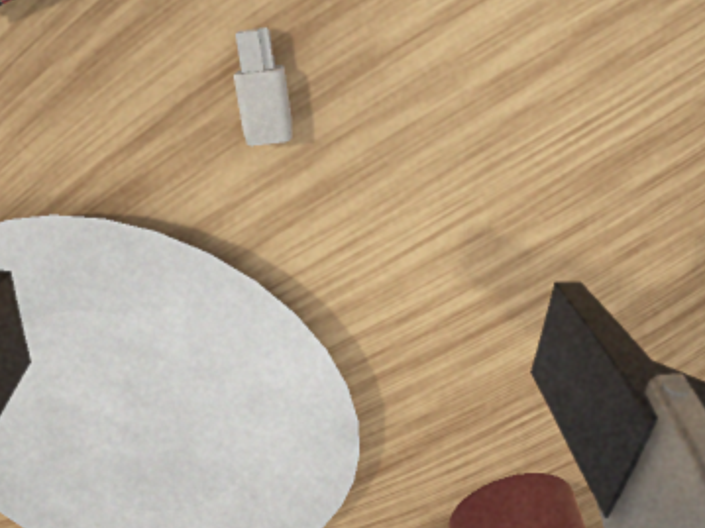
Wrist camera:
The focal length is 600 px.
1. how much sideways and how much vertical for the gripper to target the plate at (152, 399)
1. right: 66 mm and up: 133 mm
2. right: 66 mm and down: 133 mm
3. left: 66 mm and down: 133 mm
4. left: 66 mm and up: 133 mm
3
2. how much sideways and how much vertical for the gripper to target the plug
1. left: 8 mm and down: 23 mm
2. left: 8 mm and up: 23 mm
2
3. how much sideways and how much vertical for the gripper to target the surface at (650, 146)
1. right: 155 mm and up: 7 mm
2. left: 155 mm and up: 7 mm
1
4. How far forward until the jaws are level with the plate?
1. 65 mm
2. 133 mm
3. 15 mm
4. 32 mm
2
